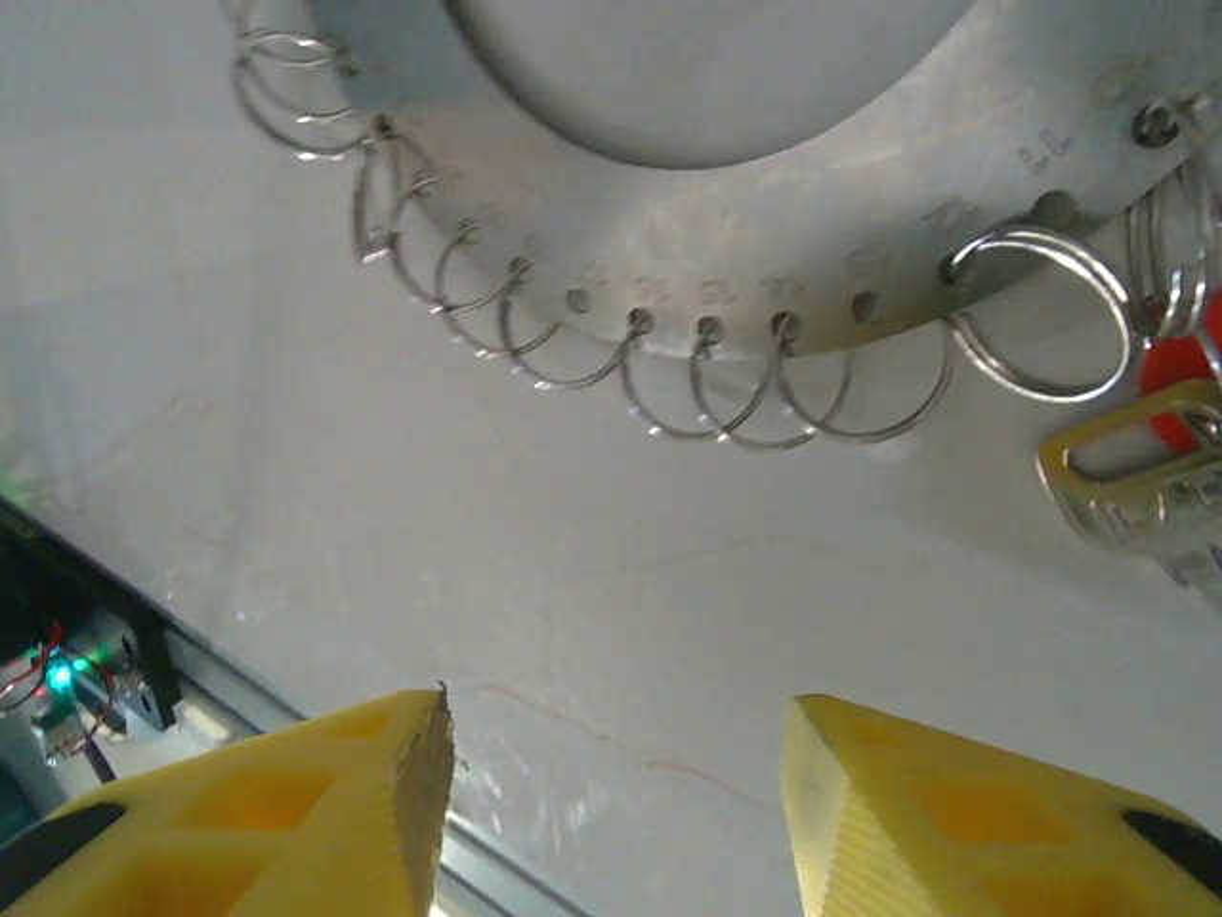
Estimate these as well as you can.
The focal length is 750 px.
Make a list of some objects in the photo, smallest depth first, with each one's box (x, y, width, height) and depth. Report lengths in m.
- red plastic tag: [1138, 292, 84, 163]; 0.086 m
- silver key ring: [943, 225, 197, 180]; 0.086 m
- silver metal ring plate: [311, 0, 911, 357]; 0.099 m
- silver key ring: [687, 313, 165, 138]; 0.110 m
- silver key ring: [777, 325, 178, 120]; 0.113 m
- silver key ring: [498, 294, 155, 98]; 0.122 m

